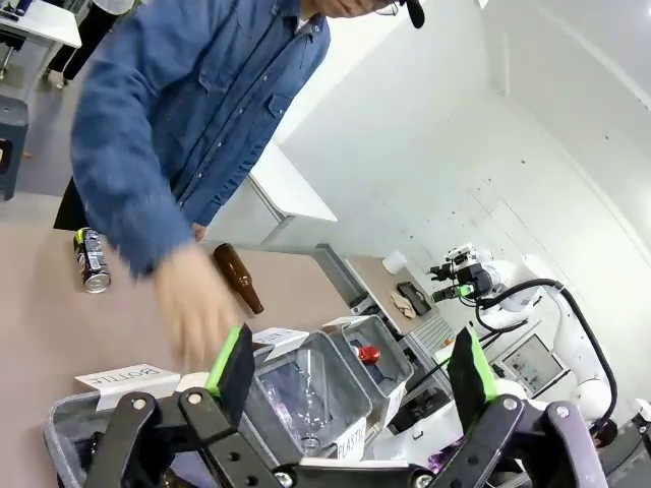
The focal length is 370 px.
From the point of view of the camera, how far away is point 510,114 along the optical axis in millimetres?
3196

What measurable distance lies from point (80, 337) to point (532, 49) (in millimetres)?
3019

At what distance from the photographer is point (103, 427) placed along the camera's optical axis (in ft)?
1.286

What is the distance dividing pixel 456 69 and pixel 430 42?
0.556 m

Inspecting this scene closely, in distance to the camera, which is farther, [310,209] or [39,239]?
[310,209]

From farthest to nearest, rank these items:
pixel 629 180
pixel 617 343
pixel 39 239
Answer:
pixel 617 343 > pixel 629 180 > pixel 39 239

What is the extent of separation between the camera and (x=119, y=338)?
0.533m

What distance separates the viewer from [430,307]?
8.652 ft

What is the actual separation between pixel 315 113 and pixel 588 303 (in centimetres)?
298.5

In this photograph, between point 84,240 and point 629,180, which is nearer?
point 84,240

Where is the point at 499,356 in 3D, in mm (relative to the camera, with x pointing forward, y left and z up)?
(2608, -1377, -844)

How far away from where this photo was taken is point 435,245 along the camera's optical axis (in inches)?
141.77

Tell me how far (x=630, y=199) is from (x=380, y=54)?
246.3 cm

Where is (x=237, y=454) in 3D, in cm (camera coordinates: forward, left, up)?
(7.6, 2.1, -4.9)

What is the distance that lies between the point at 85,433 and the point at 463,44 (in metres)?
3.204

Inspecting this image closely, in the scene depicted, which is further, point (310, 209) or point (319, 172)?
point (319, 172)

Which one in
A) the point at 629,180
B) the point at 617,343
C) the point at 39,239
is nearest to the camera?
the point at 39,239

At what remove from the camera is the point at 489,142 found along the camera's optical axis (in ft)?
10.903

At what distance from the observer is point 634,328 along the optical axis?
2.605m

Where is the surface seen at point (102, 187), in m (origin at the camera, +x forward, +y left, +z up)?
(0.411, 0.287, 0.080)

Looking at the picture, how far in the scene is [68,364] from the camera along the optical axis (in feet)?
1.399

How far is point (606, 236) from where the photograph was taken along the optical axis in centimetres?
276.6

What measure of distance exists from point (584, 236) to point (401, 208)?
74.91 inches
